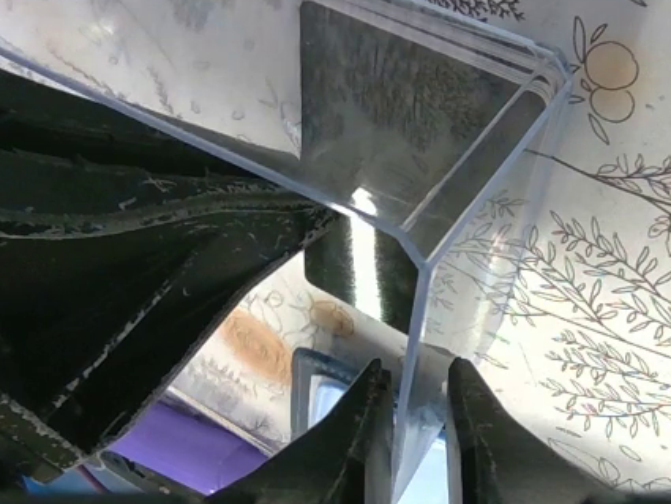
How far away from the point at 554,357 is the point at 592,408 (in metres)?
0.020

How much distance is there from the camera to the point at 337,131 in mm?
168

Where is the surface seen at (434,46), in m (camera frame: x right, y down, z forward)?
(0.021, -0.042, 0.141)

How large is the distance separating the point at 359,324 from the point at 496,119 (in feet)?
0.349

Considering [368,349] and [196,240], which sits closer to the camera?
[196,240]

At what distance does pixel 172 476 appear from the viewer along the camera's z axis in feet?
1.194

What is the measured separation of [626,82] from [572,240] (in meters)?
0.042

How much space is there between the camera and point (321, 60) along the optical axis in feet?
0.535

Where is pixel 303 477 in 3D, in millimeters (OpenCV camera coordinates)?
(-4, 27, 82)

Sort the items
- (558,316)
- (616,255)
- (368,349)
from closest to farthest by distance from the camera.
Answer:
(616,255) → (558,316) → (368,349)

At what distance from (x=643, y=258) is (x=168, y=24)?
0.136 meters

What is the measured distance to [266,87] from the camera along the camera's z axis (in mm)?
183

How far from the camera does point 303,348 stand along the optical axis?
244 mm

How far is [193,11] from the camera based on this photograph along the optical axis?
0.599 ft

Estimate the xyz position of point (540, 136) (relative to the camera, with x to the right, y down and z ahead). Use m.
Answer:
(0.044, -0.024, 0.142)

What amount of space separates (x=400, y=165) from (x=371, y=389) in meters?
0.055

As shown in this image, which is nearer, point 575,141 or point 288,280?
point 575,141

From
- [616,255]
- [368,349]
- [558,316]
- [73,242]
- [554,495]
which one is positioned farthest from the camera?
[368,349]

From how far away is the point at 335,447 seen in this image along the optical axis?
3.67 inches

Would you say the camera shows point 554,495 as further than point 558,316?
No

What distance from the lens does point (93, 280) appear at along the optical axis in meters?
0.135

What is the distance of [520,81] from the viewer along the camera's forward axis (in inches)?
5.29

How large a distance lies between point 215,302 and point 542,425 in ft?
0.359
